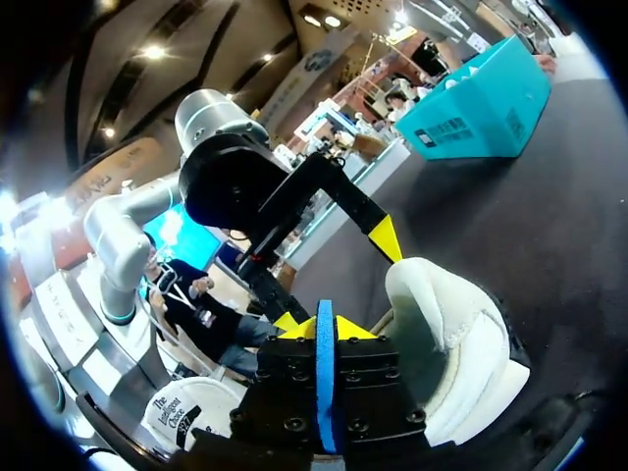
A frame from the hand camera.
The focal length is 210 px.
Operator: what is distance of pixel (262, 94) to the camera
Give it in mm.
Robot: Depth: 5023 mm.
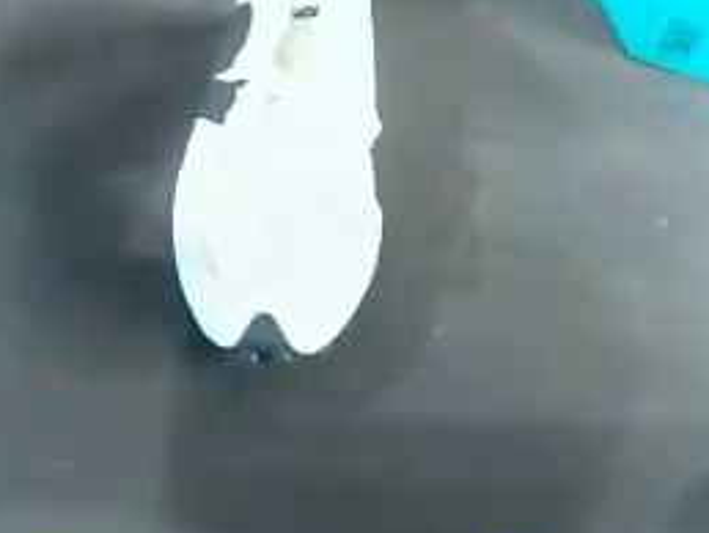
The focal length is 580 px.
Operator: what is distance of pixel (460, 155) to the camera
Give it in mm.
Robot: Depth: 375 mm.
